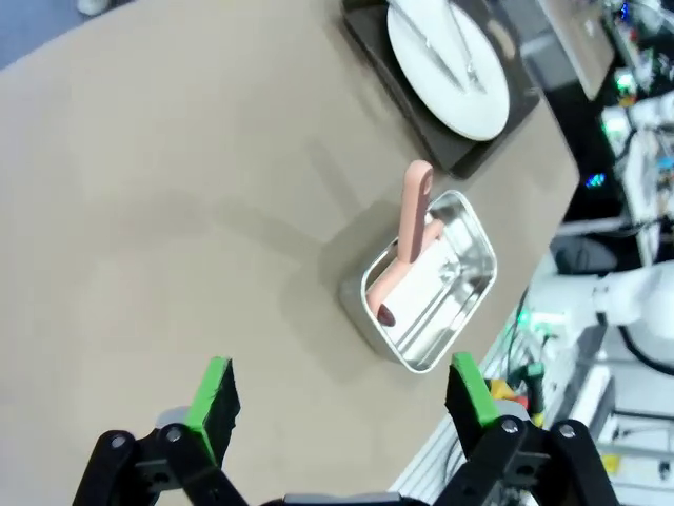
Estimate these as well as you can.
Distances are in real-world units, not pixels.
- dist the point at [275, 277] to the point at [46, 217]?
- around 8 inches
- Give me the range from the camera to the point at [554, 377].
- around 34 inches
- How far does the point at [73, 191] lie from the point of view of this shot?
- around 10 inches
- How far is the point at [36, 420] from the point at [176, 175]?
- around 10 inches
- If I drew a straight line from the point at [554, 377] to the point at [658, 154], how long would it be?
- around 82 inches
